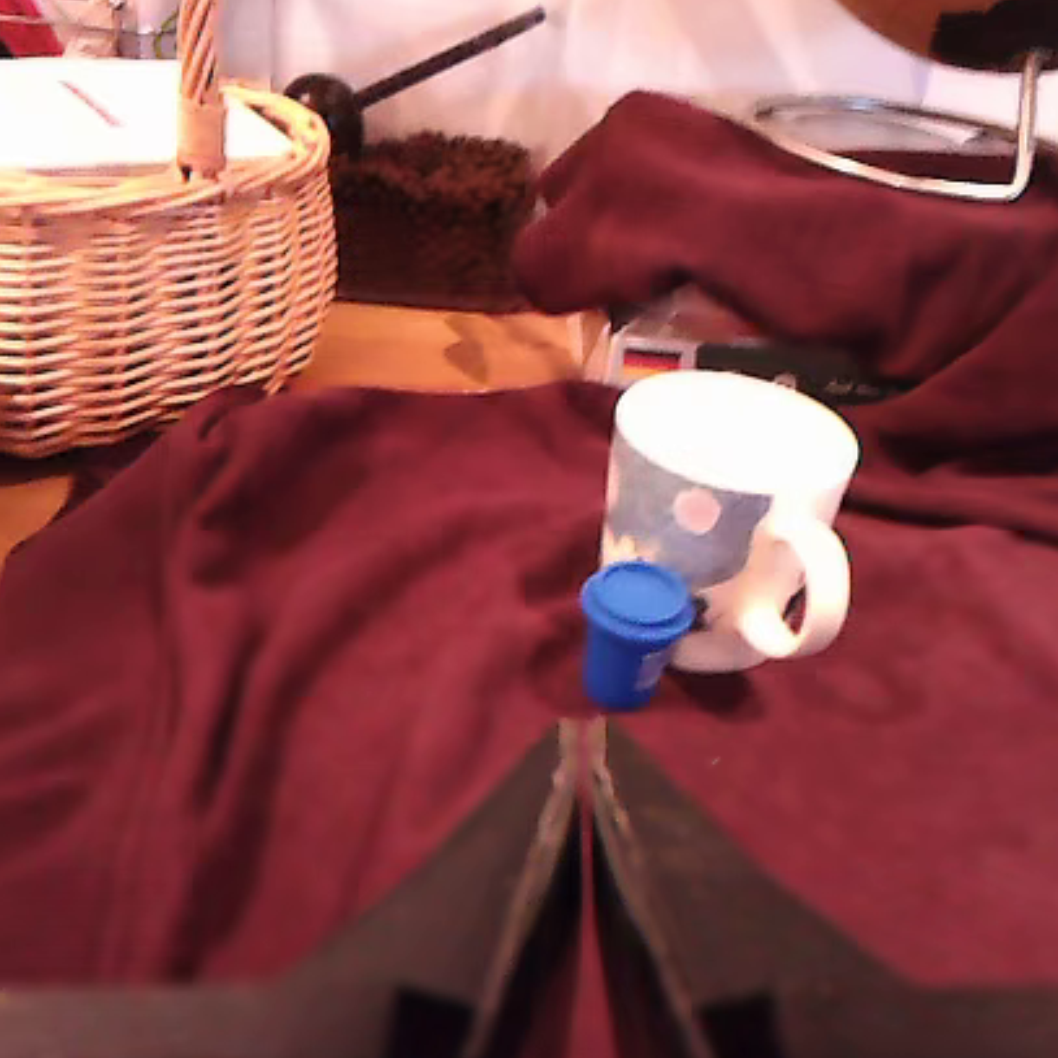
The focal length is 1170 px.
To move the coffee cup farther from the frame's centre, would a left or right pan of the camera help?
left
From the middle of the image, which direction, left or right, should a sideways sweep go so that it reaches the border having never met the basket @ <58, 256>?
right
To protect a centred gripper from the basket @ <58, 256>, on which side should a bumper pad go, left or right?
left
